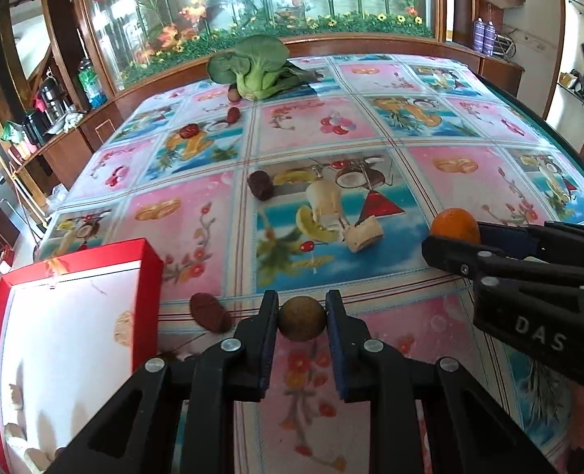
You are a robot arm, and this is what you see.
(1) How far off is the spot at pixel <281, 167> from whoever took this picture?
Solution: 0.220 m
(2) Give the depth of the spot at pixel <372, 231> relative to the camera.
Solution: 0.144 m
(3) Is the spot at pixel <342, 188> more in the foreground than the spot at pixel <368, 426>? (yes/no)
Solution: no
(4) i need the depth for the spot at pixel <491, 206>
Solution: 0.162 m
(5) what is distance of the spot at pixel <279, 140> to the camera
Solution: 0.253 m
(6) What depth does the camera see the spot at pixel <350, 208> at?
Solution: 0.180 m
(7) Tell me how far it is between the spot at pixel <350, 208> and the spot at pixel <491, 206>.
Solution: 0.127 m
